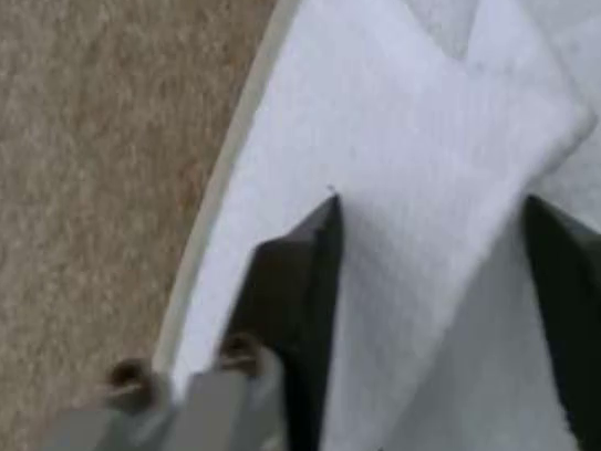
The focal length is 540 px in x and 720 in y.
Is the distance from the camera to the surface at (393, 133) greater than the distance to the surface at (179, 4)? Nope.
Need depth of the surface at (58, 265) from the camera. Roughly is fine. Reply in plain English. It's about 17 centimetres away.
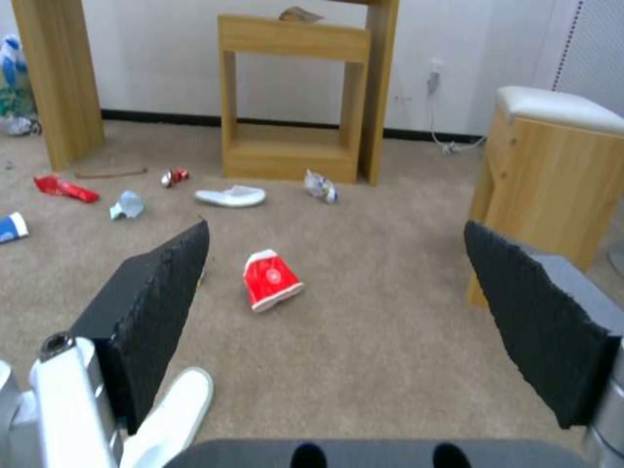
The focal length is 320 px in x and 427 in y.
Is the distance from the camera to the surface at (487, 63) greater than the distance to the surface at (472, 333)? Yep.
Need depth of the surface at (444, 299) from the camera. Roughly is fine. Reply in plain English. It's about 88 centimetres away.
